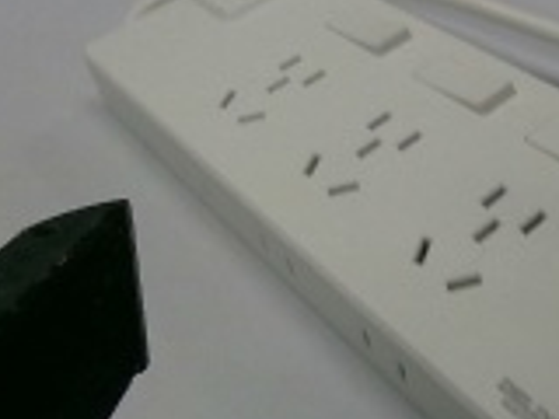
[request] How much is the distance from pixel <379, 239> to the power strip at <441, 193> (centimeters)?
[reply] 2.0 cm.
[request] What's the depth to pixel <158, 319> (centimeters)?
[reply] 21.4 cm.
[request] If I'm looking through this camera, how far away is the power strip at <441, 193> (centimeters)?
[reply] 18.4 cm.
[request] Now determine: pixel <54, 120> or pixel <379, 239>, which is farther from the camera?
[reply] Pixel <54, 120>.
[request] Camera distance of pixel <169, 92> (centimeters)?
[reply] 24.4 cm.
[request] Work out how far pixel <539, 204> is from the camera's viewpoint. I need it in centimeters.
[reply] 17.3 cm.
